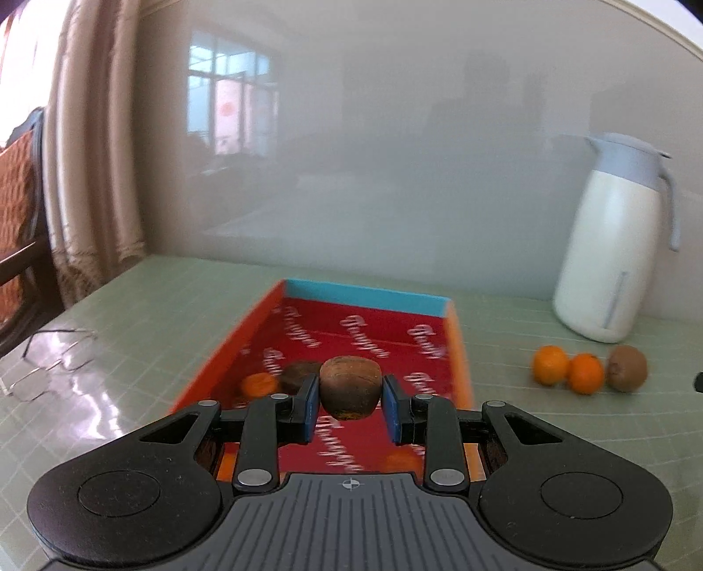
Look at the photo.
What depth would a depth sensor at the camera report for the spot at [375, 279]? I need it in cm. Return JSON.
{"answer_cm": 47.9}
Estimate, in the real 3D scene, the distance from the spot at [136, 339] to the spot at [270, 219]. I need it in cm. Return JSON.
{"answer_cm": 29.4}
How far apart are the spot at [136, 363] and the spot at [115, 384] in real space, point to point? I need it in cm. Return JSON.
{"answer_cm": 3.5}
